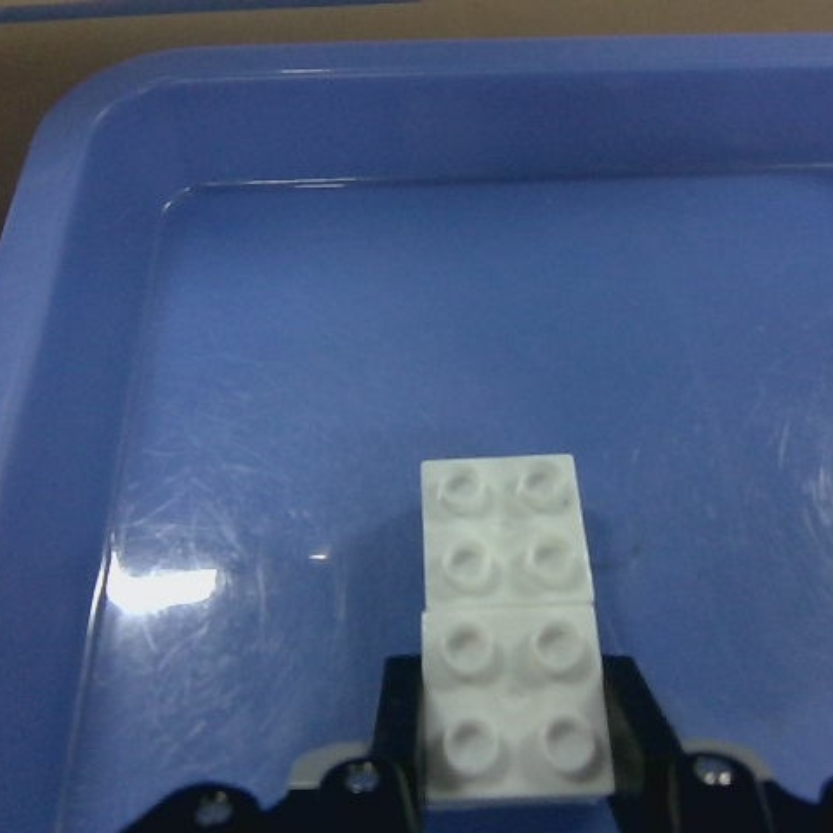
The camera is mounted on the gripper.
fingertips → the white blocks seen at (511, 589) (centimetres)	3
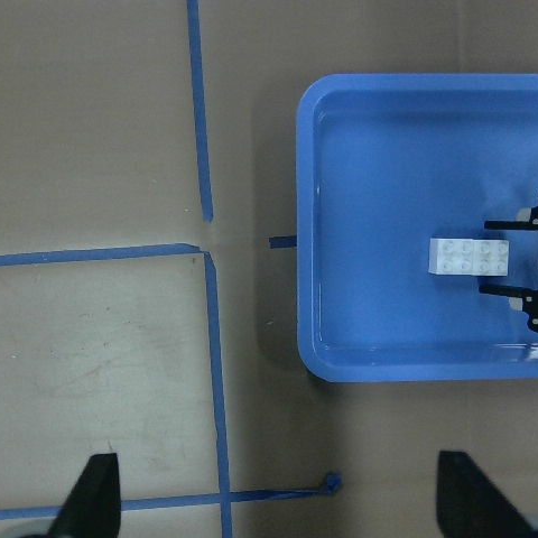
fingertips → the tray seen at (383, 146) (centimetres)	38
